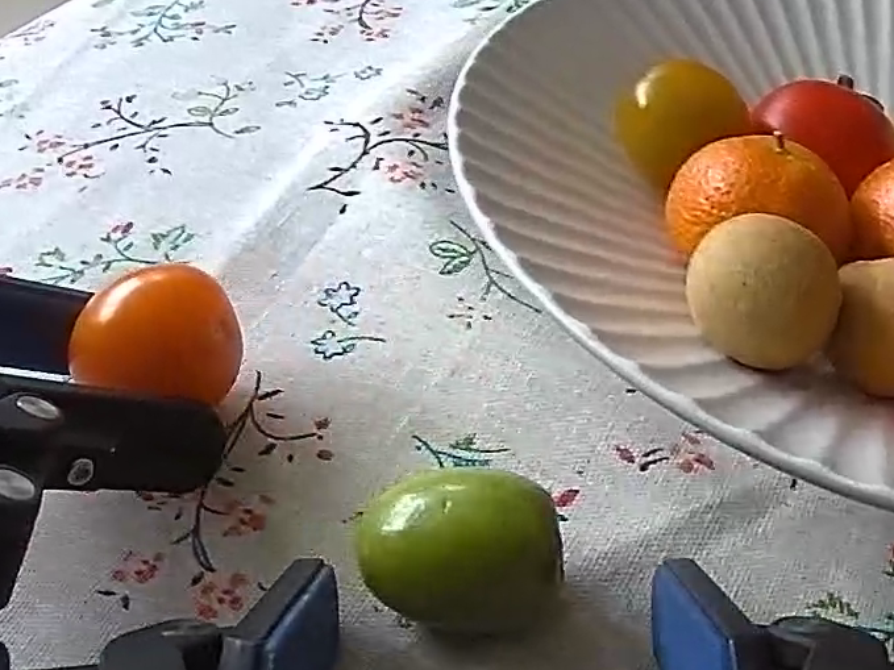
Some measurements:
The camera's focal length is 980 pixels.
**Question:** Copying the photo's arrangement of the green fruit at (460, 548) and the orange fruit at (745, 174) onto a shelf, which side would the orange fruit at (745, 174) occupy, left or right?
Options: left | right
**Answer:** right

**Question:** Which direction, left or right, would you tug the orange fruit at (745, 174) to get it nearer the middle of the image?
Options: right | left
**Answer:** left

